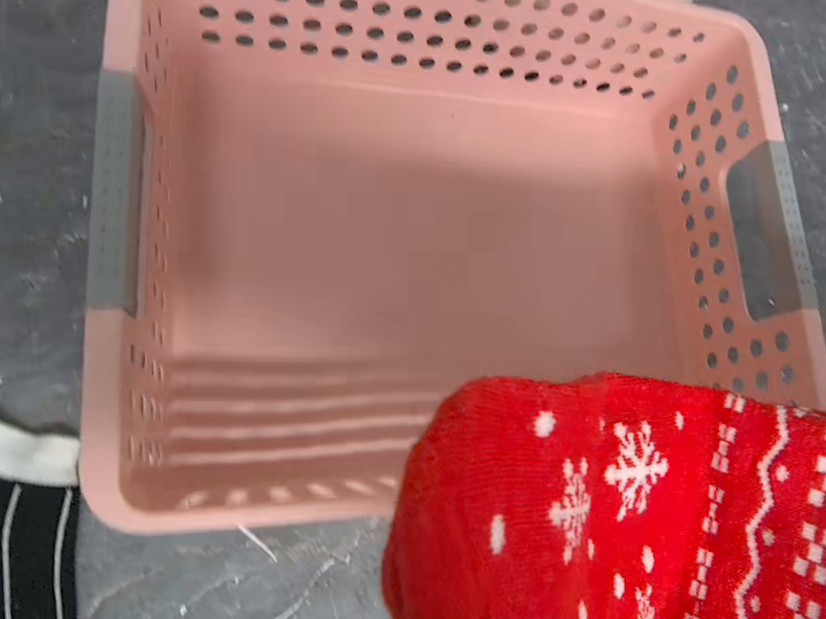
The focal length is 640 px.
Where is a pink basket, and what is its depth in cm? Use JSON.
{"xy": [440, 171], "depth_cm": 34.0}
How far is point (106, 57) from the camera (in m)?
0.221
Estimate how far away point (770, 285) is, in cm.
33.8
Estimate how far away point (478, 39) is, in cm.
31.8
